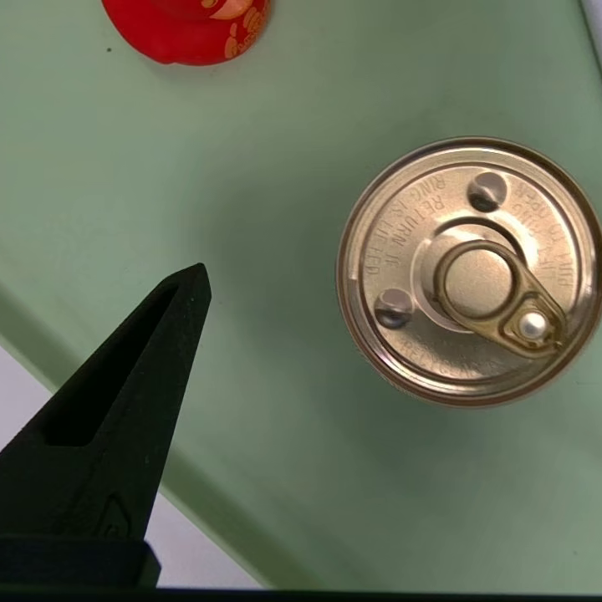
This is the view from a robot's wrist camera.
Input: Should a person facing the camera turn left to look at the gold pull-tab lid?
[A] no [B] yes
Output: [B]
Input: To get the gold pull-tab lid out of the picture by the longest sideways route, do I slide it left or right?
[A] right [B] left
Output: [B]
